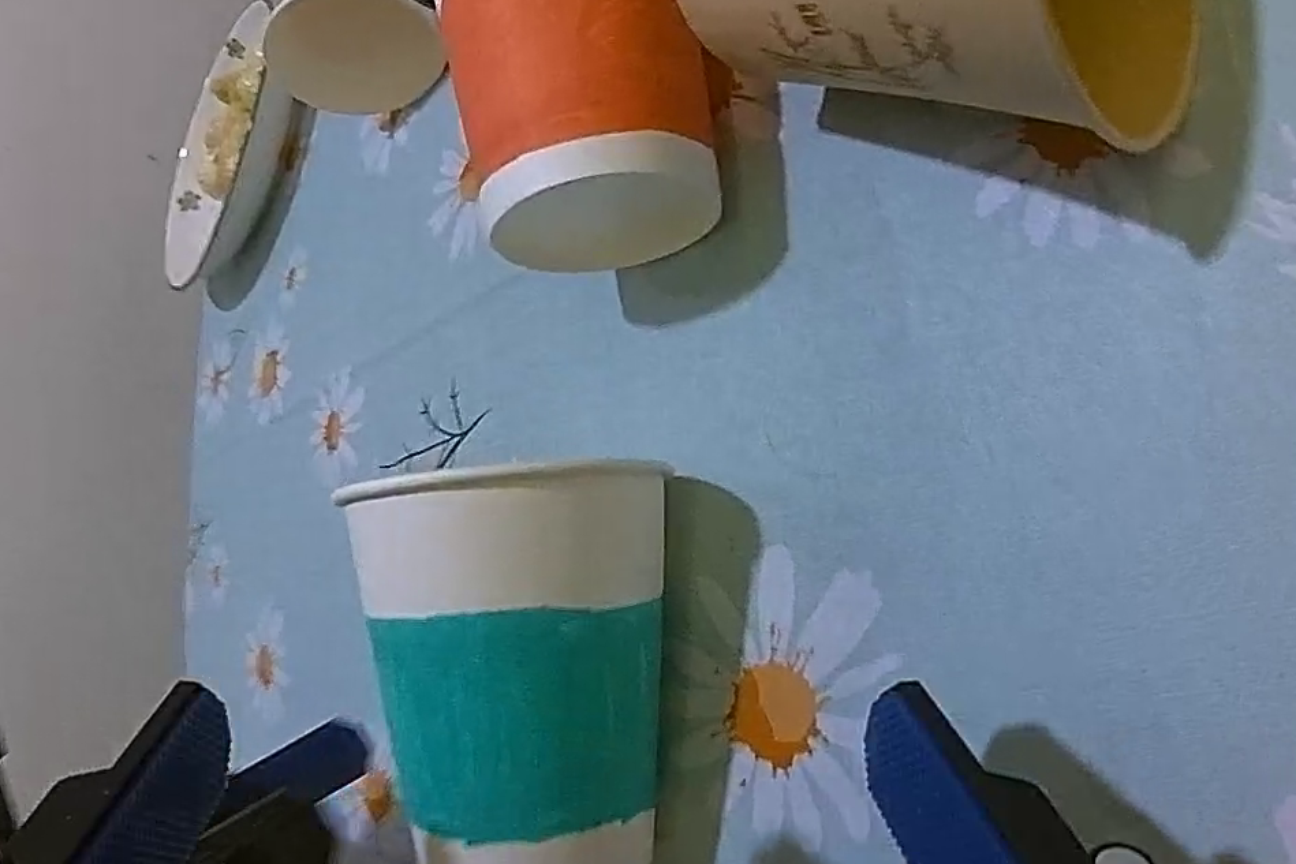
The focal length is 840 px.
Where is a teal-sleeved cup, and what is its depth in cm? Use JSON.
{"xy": [507, 588], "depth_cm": 15.7}
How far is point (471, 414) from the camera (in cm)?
27.1
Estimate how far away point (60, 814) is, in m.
0.079
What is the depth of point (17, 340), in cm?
70.7
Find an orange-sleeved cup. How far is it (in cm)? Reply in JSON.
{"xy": [575, 52], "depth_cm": 16.2}
